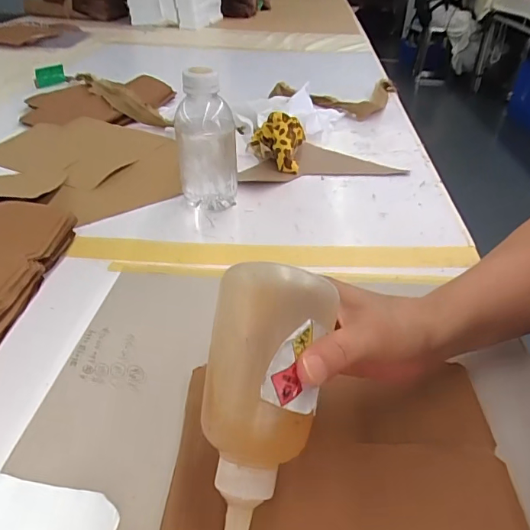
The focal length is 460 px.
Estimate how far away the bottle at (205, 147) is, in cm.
53.8
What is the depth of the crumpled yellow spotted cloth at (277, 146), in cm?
67.1
